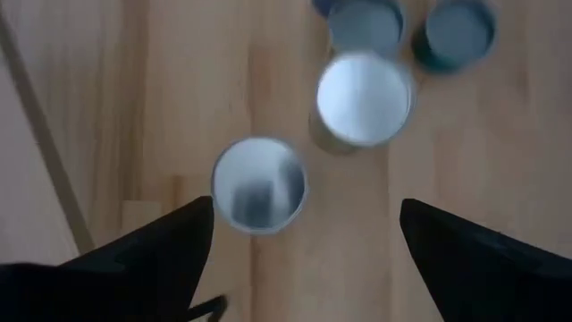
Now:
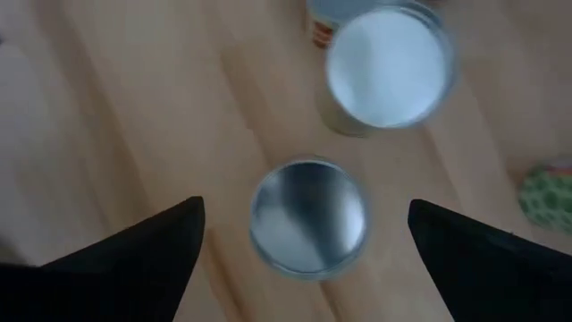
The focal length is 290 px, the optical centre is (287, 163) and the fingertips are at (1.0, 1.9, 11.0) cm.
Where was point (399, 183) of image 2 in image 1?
[348, 201]
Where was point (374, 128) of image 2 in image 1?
[342, 143]
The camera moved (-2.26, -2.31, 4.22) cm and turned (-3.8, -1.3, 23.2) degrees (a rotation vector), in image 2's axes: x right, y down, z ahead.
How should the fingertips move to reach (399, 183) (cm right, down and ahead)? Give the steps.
Match in image 1: (348, 201)
Lens distortion: small
Corrected for the turn = (348, 201) rotated by (3.8, 1.3, -23.2) degrees = (361, 154)
Parallax in x = 361 - 399 = -38 px
Pixels from centre = 361 - 287 = 74 px
Depth = (focal length * move right - pixels from centre * move ahead) / parallax = (290 * (-2.26) - 74 * 4.22) / (-38) = (-655.4 - 312.28) / (-38) = -967.68 / (-38) = 25.5 cm
Right of the camera = (x - centre x) * depth / focal length = (399 - 287) * 25.5 / 290 = 9.8 cm
Down from the camera = (y - centre y) * depth / focal length = (183 - 163) * 25.5 / 290 = 1.8 cm
From the fingertips = (right, down, depth) - fingertips = (9.8, 1.8, 25.5) - (1.0, 1.9, 11.0) = (8.8, -0.1, 14.5) cm
Would the fingertips close on that exact spot? no
